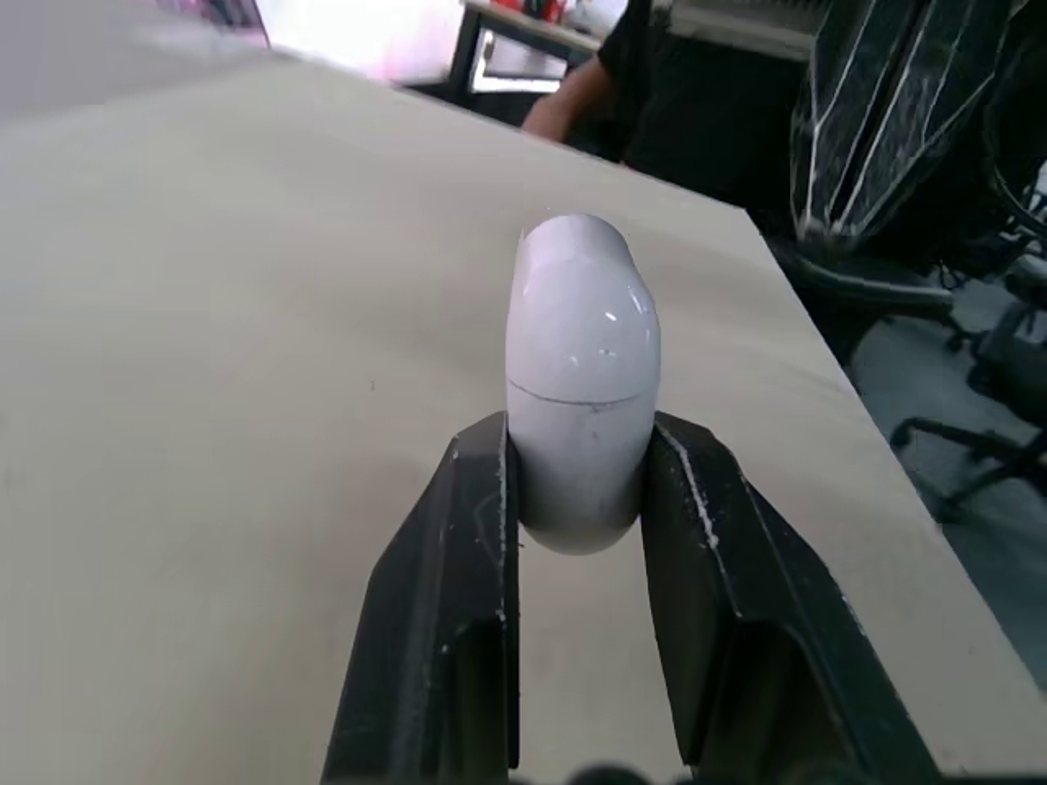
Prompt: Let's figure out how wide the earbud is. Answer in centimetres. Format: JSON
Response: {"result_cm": 1.8}

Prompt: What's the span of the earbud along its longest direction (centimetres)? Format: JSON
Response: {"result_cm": 4.7}

